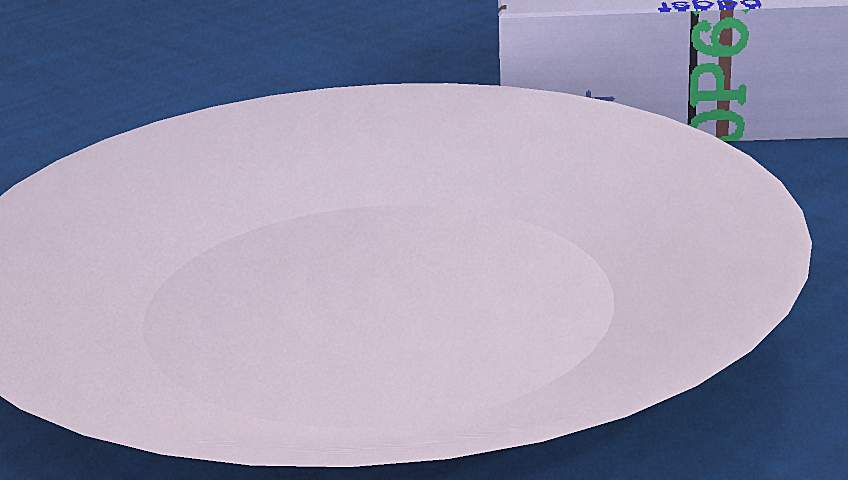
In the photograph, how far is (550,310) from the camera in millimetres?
290

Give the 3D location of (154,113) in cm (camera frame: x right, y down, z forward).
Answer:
(-7.3, -3.4, 41.0)

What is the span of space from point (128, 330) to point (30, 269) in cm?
2.4

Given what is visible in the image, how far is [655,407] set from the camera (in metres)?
0.264

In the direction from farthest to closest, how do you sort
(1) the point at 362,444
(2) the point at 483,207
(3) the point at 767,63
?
(3) the point at 767,63 > (2) the point at 483,207 > (1) the point at 362,444

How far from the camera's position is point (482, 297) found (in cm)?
29.6

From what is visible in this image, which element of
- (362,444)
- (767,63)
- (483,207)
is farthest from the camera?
(767,63)

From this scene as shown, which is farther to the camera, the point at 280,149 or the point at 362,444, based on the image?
the point at 280,149

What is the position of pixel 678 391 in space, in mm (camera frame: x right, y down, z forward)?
(39, 23, 231)

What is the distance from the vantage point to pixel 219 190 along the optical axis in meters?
0.335

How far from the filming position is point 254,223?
331 millimetres

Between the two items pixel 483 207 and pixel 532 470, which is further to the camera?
pixel 483 207

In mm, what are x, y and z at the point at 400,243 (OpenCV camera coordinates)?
(-5, 1, 320)

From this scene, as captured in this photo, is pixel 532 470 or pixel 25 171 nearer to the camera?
pixel 532 470

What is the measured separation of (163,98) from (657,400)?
0.750 feet

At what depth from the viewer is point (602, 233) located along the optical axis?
0.314 metres

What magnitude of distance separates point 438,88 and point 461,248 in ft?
0.187

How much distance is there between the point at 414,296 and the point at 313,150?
63 millimetres

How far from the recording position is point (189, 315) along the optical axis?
0.295 m

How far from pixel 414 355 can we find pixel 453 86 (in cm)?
10.1

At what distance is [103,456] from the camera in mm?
259

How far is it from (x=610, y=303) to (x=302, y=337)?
0.059 meters

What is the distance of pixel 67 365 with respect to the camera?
262mm
